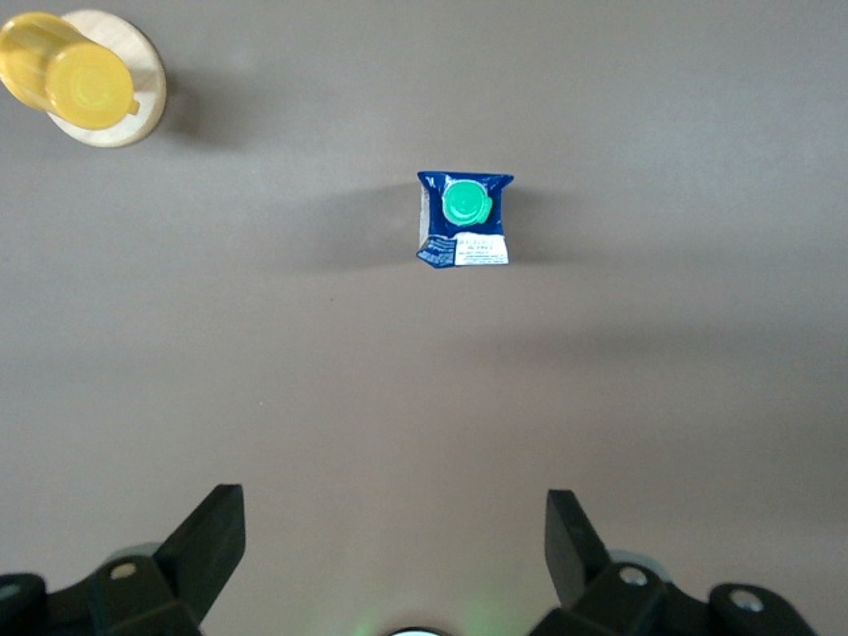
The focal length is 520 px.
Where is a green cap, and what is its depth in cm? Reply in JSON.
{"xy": [465, 203], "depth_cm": 36.9}
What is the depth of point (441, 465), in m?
0.63
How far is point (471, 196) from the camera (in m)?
0.37
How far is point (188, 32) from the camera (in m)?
0.52
